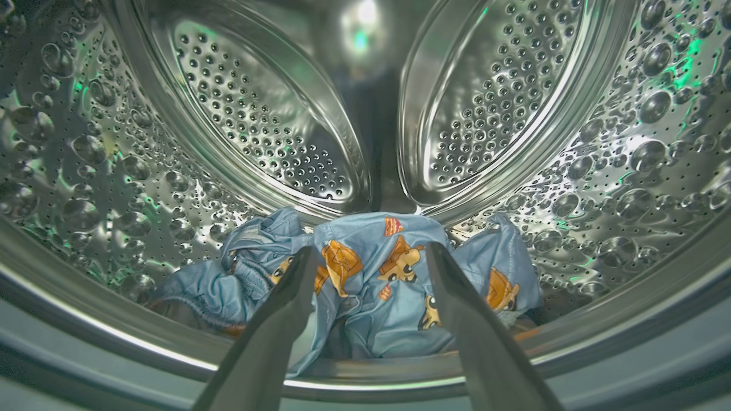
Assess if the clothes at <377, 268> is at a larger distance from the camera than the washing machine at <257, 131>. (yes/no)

no

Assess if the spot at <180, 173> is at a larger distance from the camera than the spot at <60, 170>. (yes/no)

yes

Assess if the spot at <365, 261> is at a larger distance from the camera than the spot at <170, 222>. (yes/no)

no

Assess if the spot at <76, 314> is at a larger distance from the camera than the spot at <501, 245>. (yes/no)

no

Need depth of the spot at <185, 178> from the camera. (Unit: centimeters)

31.8 centimeters

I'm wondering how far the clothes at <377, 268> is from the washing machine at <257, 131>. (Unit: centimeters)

24.1 centimeters

